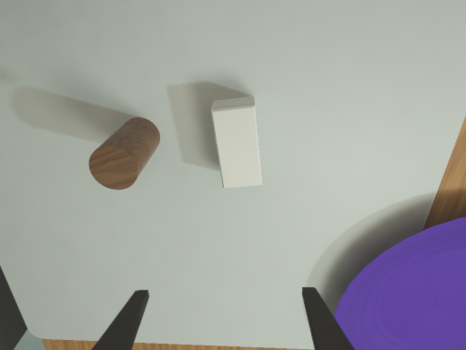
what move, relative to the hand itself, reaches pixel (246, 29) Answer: right 0 in, up 4 in, forward 5 in
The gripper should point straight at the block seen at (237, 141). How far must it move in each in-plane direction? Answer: right 0 in, up 1 in
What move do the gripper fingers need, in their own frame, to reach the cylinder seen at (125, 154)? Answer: left 3 in, up 1 in, forward 3 in
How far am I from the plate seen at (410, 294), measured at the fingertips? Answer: 11 in
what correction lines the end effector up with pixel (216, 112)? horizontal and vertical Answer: left 0 in, up 2 in
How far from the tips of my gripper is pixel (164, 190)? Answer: 6 in
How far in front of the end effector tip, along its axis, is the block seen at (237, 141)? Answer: 4 in
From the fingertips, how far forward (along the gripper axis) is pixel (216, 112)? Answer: 4 in
